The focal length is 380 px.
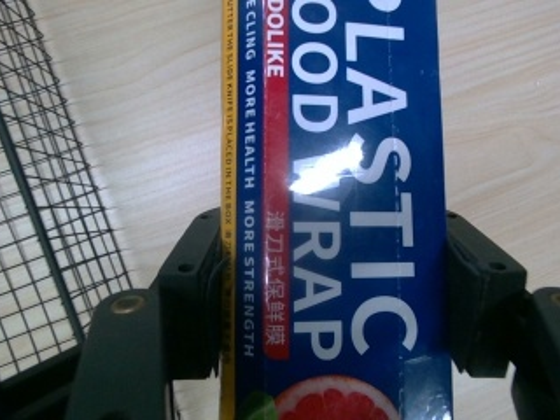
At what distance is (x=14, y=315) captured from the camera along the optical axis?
22.2cm

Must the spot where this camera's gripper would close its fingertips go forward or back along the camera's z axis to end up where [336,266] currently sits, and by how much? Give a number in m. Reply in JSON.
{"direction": "back", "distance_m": 0.035}

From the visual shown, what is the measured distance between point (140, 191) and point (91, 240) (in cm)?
4.0

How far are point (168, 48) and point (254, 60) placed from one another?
0.17m

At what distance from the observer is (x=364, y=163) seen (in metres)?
0.08

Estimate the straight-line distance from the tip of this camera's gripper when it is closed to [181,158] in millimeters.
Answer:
139

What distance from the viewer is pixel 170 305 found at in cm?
7.2

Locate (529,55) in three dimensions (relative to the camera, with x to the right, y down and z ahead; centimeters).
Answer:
(16.1, -10.0, 23.9)

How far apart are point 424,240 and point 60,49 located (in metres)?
0.23

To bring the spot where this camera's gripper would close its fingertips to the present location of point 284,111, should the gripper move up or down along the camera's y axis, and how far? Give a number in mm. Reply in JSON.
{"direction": "up", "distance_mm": 29}

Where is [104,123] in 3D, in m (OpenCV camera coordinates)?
(-0.102, -0.051, 0.223)

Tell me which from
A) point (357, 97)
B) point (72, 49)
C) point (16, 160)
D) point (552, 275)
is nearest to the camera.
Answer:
point (357, 97)

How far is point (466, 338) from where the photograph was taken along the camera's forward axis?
0.07 metres

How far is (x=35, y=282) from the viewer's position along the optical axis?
22.2 centimetres

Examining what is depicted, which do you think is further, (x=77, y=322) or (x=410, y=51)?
(x=77, y=322)

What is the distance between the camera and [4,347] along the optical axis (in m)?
0.22

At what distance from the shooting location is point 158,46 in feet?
0.73

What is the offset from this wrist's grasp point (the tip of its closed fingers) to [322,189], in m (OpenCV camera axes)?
(-0.003, -0.012, -0.033)

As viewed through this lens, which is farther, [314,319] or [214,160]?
[214,160]

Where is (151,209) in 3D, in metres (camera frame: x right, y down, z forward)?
(-0.076, -0.001, 0.226)

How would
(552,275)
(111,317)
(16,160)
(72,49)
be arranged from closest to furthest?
(111,317), (16,160), (72,49), (552,275)

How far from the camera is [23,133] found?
0.22 m

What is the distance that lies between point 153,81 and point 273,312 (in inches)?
7.53

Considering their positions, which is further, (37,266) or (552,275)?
(552,275)

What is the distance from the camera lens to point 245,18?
0.09 metres

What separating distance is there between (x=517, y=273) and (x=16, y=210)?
24.8 centimetres

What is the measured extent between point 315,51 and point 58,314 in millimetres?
219
